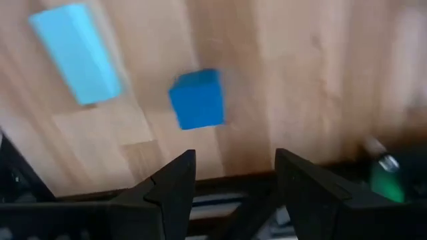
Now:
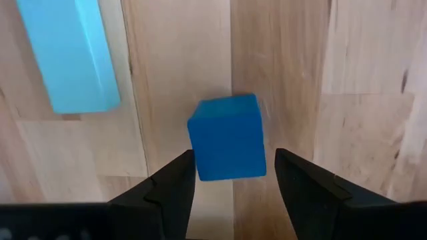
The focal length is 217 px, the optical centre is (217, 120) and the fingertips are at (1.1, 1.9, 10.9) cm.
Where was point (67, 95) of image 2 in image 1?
[87, 90]
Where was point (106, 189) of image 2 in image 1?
[126, 155]
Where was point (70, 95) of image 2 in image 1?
[88, 90]
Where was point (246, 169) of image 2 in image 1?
[213, 119]
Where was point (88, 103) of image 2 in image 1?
[101, 93]
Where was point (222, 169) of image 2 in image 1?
[199, 119]
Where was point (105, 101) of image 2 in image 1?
[112, 90]
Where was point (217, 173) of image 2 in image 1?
[194, 124]
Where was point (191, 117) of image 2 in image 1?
[171, 89]
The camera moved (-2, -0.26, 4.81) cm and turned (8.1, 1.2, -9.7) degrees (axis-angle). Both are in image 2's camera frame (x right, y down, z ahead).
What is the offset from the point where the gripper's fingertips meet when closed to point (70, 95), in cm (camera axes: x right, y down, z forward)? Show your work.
Match in image 1: (88, 90)
Lens distortion: small
Corrected for the turn = (88, 90) rotated by (-8.1, -1.2, 9.7) degrees = (88, 99)
Parallax in x = 88 - 70 = 18 px
Pixels from centre = 88 - 217 = -129 px
Depth = (focal length * move right - pixels from centre * move ahead) / parallax = (217 * (-2) - (-129) * 4.81) / 18 = (-434 - (-620.49)) / 18 = 186.49 / 18 = 10.4 cm
Right of the camera = (x - centre x) * depth / focal length = (70 - 217) * 10.4 / 217 = -7.0 cm
Down from the camera = (y - centre y) * depth / focal length = (95 - 120) * 10.4 / 217 = -1.2 cm
Offset = (right, down, depth) - fingertips = (-7.0, -1.2, 10.4) - (1.1, 1.9, 10.9) = (-8.1, -3.1, -0.5) cm
Is that point where the fingertips would close? no
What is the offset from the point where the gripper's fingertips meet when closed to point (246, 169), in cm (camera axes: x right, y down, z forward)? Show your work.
Match in image 1: (213, 119)
Lens distortion: small
Corrected for the turn = (213, 119) rotated by (-8.1, -1.2, 9.7) degrees = (206, 149)
Parallax in x = 206 - 246 = -40 px
Pixels from centre = 206 - 217 = -11 px
Depth = (focal length * move right - pixels from centre * move ahead) / parallax = (217 * (-2) - (-11) * 4.81) / (-40) = (-434 - (-52.91)) / (-40) = -381.09 / (-40) = 9.5 cm
Right of the camera = (x - centre x) * depth / focal length = (246 - 217) * 9.5 / 217 = 1.3 cm
Down from the camera = (y - centre y) * depth / focal length = (169 - 120) * 9.5 / 217 = 2.1 cm
Offset = (right, down, depth) - fingertips = (1.3, 2.1, 9.5) - (1.1, 1.9, 10.9) = (0.2, 0.2, -1.4) cm
Is that point where the fingertips would close? yes
